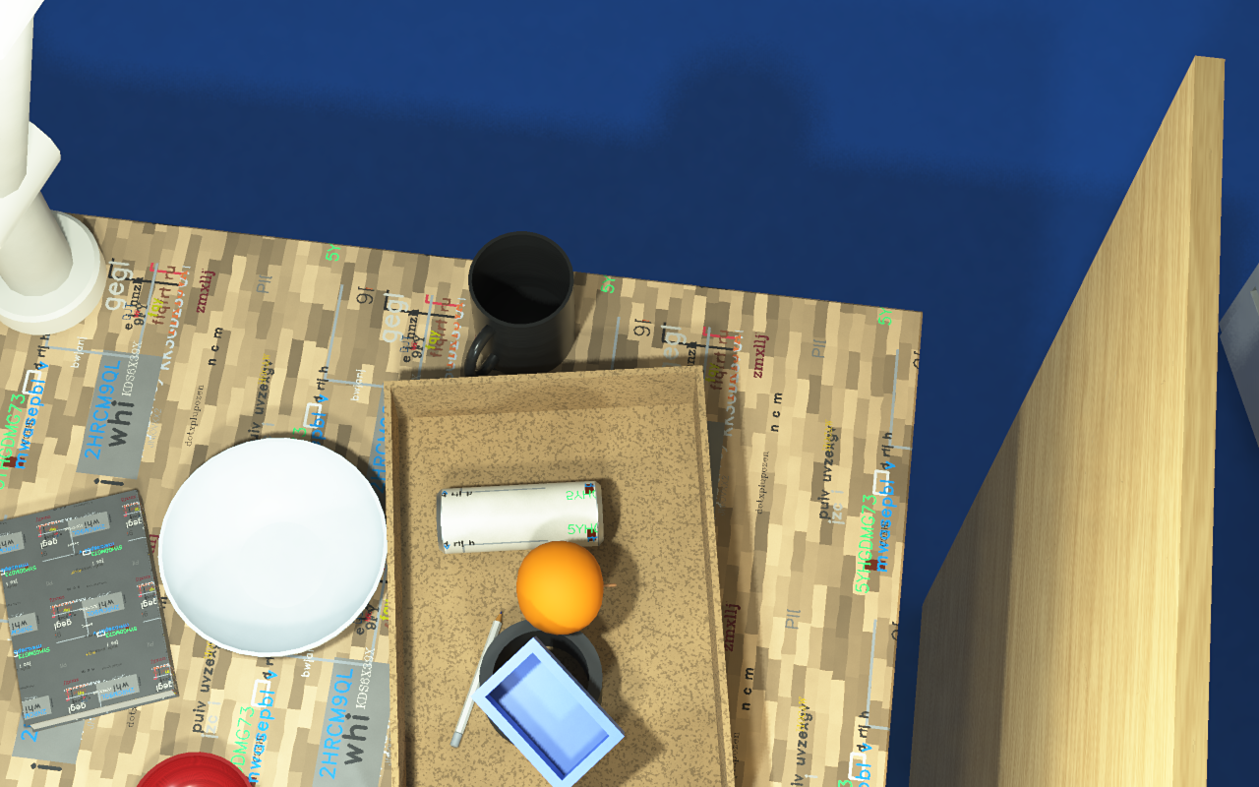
What's the distance from my viewpoint to the can at (518, 516)? Answer: 1.76 meters
Give the depth of the tray at (548, 714) relative to the camera. Answer: 1.70 meters
If I'm looking through this camera, how far away is the pencil at (473, 687)? Answer: 1.76 meters
the book at (85, 611) or pixel (96, 212) nearer to camera Answer: the book at (85, 611)
Depth of pixel (451, 723) from the viewer? Answer: 1.75 meters
More than 2 meters between the camera and pixel (13, 158)? Answer: no
Could you estimate how far pixel (630, 673) is from the camera? Answer: 1.77 meters
